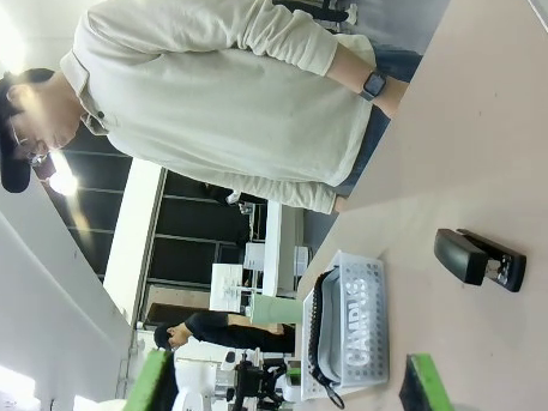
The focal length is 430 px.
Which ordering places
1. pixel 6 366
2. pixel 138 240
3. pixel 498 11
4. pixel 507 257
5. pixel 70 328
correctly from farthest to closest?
pixel 138 240 → pixel 70 328 → pixel 6 366 → pixel 498 11 → pixel 507 257

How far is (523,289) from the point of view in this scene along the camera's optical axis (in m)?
0.322

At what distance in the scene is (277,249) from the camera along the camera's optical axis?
216.3cm

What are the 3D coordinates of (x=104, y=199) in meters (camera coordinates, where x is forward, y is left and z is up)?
(5.397, 2.215, 0.093)

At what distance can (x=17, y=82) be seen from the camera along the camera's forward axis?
80.3 centimetres

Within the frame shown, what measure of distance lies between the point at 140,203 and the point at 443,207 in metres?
5.415

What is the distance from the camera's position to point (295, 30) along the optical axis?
0.718 meters

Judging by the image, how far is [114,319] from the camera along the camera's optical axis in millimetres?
4941

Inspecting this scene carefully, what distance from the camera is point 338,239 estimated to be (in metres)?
0.975

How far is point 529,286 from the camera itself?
0.314 meters

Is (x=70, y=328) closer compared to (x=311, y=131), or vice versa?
(x=311, y=131)

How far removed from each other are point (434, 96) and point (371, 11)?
139.21 inches

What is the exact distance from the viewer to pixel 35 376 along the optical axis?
9.336 ft

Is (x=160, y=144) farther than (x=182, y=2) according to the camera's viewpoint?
Yes

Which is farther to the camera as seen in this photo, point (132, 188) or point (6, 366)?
point (132, 188)

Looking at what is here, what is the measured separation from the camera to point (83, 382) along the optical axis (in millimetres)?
3778

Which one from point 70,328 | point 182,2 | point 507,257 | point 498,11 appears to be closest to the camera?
point 507,257

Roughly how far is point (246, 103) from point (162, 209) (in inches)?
204.14

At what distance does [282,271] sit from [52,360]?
7.875 feet

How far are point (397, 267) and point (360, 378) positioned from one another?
169mm

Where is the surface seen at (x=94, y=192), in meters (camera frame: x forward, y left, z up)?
(5.379, 2.365, 0.190)

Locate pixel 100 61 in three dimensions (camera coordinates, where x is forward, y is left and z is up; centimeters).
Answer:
(75.8, 33.2, 28.0)

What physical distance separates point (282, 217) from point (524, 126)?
194.7cm
